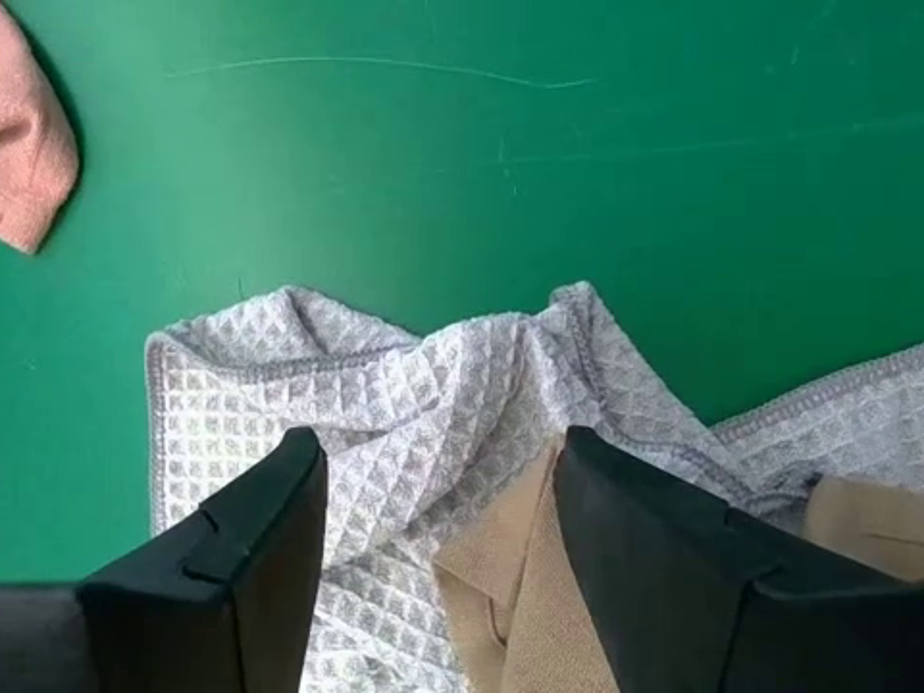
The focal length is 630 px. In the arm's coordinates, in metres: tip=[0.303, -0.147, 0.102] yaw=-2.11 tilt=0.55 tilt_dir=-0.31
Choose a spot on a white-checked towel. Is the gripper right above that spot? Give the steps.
White-checked towel: at (395, 403)
Spot straight below the gripper: (449, 465)
Offset right in the picture ≈ -0.015 m
Offset up in the picture ≈ 0.017 m
Picture right, in the arm's axes = (cos(yaw), sin(yaw)) = (cos(-2.11), sin(-2.11)) = (-0.513, -0.858)
Picture up, in the arm's axes = (-sin(yaw), cos(yaw)) = (0.858, -0.513)
Move = offset right × picture right + offset up × picture up = -0.015 × (-0.513, -0.858) + 0.017 × (0.858, -0.513) = (0.022, 0.004) m
New position = tip + move = (0.303, -0.147) + (0.022, 0.004) = (0.325, -0.143) m
Distance to move = √(0.022² + 0.004²) = 0.022 m
Lined up (within 0.02 m)? 0.022 ≥ 0.02, so no
